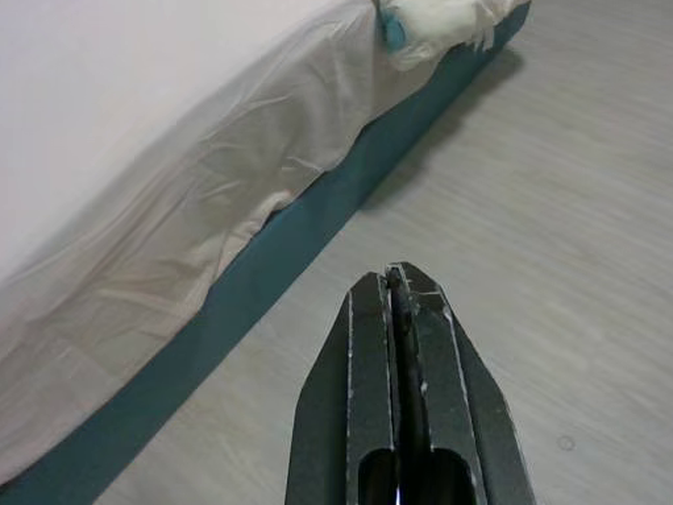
camera distance pixel x=344, y=232 minus pixel x=236, y=202 - 14.5in.
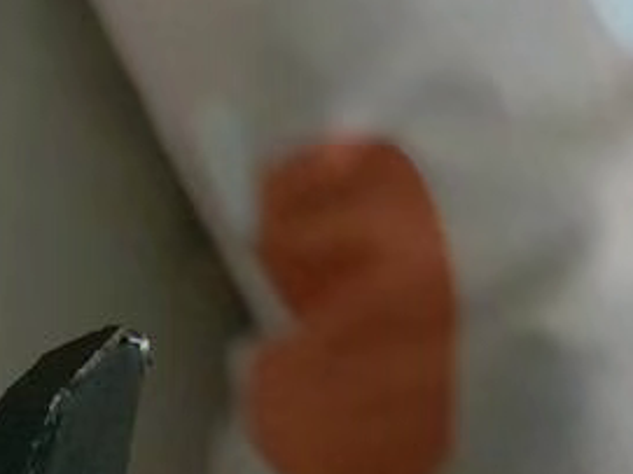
camera distance pixel x=573, y=234 minus pixel x=43, y=468 - 2.5in.
